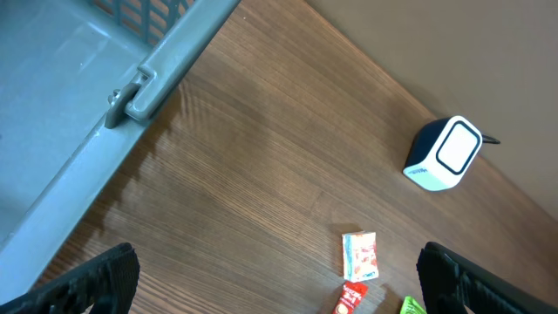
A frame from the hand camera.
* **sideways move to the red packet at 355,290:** Right by 120 millimetres
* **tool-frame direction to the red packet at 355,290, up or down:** Down
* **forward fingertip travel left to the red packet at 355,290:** 239 millimetres
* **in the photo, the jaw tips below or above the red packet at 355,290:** Above
